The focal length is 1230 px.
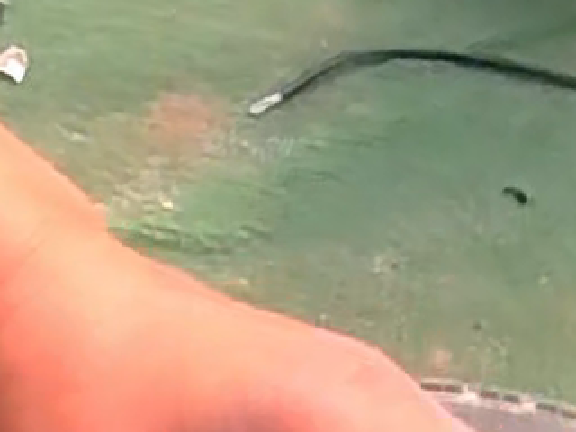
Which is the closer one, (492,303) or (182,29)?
(492,303)

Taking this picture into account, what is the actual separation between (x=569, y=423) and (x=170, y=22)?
0.374 metres

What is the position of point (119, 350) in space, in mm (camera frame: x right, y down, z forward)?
(-38, 30, 280)

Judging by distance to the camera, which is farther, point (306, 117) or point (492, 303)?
point (306, 117)

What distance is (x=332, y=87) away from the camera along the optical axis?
2.339ft

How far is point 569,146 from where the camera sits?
68.7 centimetres

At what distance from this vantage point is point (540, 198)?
666mm

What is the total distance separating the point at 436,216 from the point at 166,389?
0.401 meters

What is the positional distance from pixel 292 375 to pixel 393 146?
16.84 inches

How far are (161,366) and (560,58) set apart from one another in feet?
1.642

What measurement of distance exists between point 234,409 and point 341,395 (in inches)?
0.90

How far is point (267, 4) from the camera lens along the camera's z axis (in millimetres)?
752

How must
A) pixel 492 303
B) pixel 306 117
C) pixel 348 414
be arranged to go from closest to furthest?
1. pixel 348 414
2. pixel 492 303
3. pixel 306 117

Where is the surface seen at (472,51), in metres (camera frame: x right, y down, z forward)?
(0.110, -0.098, 0.728)

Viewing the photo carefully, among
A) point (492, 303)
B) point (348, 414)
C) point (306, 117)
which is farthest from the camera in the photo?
point (306, 117)

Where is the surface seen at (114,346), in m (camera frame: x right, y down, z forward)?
(-0.039, 0.029, 0.281)

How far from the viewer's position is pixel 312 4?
0.752 meters

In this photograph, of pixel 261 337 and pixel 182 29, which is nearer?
pixel 261 337

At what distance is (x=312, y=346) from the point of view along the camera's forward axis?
276 mm

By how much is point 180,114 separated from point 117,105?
3.7 centimetres

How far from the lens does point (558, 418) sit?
0.499m

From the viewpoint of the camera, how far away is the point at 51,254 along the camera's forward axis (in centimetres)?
29.7

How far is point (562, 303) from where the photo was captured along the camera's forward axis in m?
0.628
